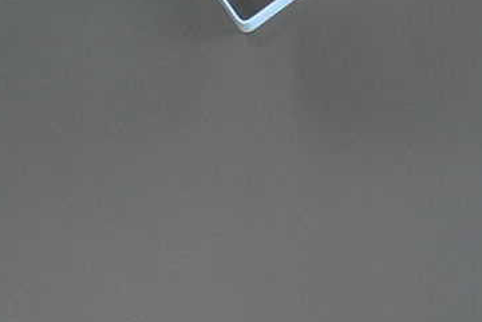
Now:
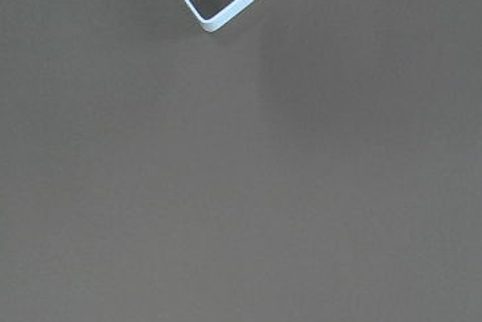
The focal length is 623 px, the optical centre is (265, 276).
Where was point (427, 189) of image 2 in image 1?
[456, 190]
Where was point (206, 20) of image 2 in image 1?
[244, 21]
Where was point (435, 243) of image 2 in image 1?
[463, 243]
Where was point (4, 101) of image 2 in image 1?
[43, 95]
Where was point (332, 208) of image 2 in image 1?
[362, 207]
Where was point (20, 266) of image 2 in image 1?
[54, 257]
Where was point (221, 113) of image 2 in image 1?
[255, 111]
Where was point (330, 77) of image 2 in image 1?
[362, 78]
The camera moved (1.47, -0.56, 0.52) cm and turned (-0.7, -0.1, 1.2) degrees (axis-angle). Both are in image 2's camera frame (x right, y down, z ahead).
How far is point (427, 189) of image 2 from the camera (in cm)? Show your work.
In image 1: (456, 190)
Lens distortion: small
Without the rotation = (456, 190) rotated by (0.7, 0.1, -1.2) degrees = (456, 178)
Shift in x = 456 - 427 = 29 px
Pixels from centre = 456 - 265 = 191 px
Depth = (focal length * move right - pixels from centre * move ahead) / shift = (623 * 1.47 - 191 * 0.52) / 29 = (915.81 - 99.32) / 29 = 816.49 / 29 = 28.2 cm
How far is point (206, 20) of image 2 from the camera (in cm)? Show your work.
In image 1: (244, 21)
Lens distortion: small
Without the rotation = (244, 21) rotated by (0.7, 0.1, -1.2) degrees = (240, 13)
Shift in x = 240 - 206 = 34 px
Pixels from centre = 240 - 265 = -25 px
Depth = (focal length * move right - pixels from centre * move ahead) / shift = (623 * 1.47 - (-25) * 0.52) / 34 = (915.81 - (-13)) / 34 = 928.81 / 34 = 27.3 cm
